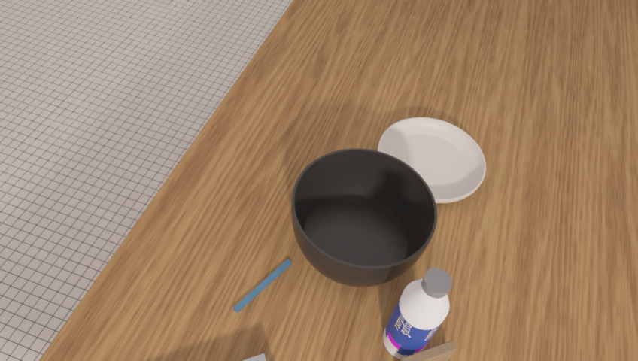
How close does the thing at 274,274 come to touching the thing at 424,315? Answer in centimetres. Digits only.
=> 15.9
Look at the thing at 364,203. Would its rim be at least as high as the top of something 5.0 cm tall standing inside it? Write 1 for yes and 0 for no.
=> 1
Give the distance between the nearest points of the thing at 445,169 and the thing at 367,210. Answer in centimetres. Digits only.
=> 1.7
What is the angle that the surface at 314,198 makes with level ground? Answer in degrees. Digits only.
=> 67
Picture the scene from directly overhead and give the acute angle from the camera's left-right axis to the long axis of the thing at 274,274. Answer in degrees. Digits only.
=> 48
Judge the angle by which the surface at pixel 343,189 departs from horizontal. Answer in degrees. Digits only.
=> 65
